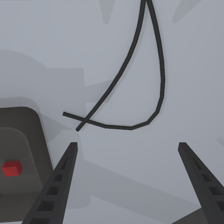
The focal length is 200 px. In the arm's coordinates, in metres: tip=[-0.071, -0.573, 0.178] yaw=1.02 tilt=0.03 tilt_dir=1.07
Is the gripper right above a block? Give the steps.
Block: at (12, 168)
Where the gripper would land: (115, 70)
Error right in the picture ≈ -0.152 m
Error up in the picture ≈ -0.143 m
Picture right, in the arm's axes = (cos(yaw), sin(yaw)) = (cos(1.02), sin(1.02)) = (0.523, 0.852)
Picture up, in the arm's axes = (-sin(yaw), cos(yaw)) = (-0.852, 0.523)
Move = error right * picture right + error up * picture up = -0.152 * (0.523, 0.852) + (-0.143) * (-0.852, 0.523) = (0.042, -0.204) m
New position = tip + move = (-0.071, -0.573) + (0.042, -0.204) = (-0.029, -0.777) m
Length of the move = sqrt(0.042^2 + (-0.204)^2) = 0.208 m
Lined up (within 0.02 m)? 0.208 >= 0.02, so no
